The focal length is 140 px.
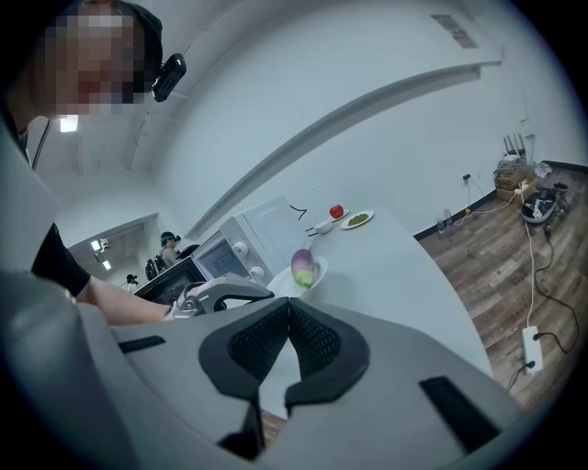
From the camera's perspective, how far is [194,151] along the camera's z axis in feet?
4.827

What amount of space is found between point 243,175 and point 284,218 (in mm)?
1148

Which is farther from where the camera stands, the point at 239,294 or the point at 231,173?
the point at 231,173

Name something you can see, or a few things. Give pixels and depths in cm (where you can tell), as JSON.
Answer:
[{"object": "microwave", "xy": [240, 247], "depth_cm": 32.6}, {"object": "eggplant", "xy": [302, 265]}]

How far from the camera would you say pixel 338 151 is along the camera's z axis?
45.24 inches

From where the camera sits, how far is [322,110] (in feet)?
3.114

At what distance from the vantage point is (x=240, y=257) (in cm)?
33.6

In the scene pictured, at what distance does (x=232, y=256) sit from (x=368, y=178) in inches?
50.54

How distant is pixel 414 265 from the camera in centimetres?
21.0

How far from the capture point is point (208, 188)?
1.599 metres

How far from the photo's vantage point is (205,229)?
2034 mm

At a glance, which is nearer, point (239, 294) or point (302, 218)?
point (239, 294)

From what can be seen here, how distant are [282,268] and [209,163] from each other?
172.1 centimetres

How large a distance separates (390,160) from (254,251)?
1384 millimetres

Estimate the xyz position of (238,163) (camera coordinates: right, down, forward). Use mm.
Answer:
(-574, -700, 1358)

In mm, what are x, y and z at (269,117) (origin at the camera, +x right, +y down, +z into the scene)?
(-211, -1047, 1096)

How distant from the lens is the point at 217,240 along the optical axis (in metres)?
0.426

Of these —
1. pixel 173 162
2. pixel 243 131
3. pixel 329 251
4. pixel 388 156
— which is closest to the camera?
pixel 329 251
